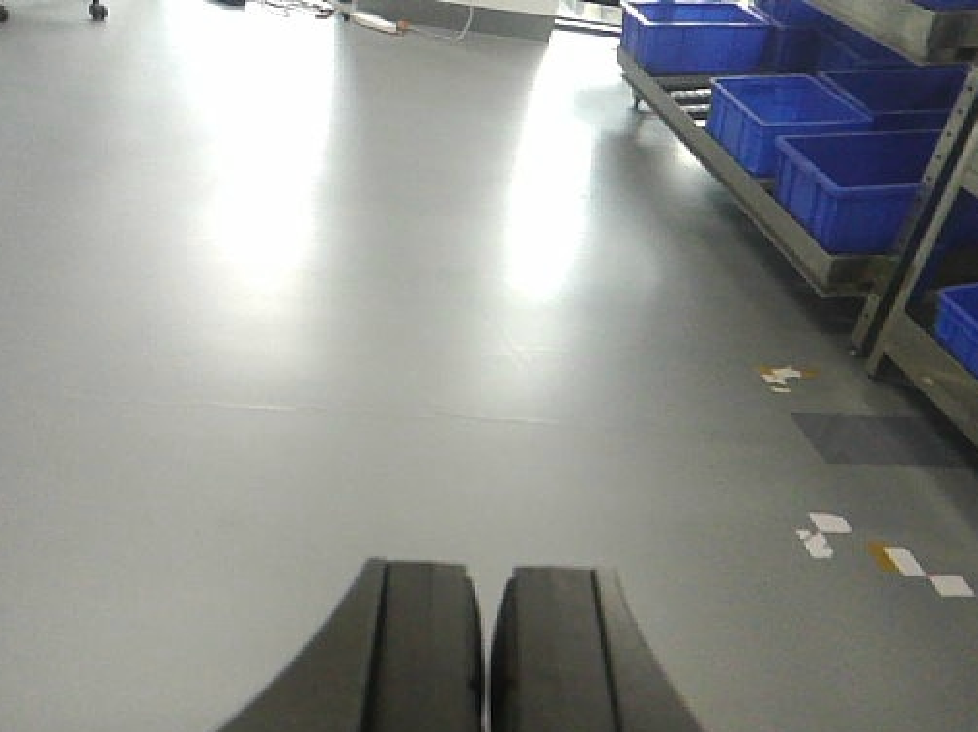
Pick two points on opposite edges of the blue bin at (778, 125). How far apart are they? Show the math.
Physical size ≈ 46.4 cm
Edges: (706, 128), (870, 122)
Size in pixels = √((870 - 706)² + (128 - 122)²) = 164 px
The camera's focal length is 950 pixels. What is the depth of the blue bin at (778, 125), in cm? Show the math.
Distance = focal length · physical size / size in pixels = 950 · 46.4 / 164 = 268.8 cm
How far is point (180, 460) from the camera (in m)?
1.652
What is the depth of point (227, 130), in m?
2.950
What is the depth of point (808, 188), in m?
2.365
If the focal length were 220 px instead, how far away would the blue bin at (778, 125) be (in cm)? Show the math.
Distance = focal length · physical size / size in pixels = 220 · 46.4 / 164 = 62.2 cm
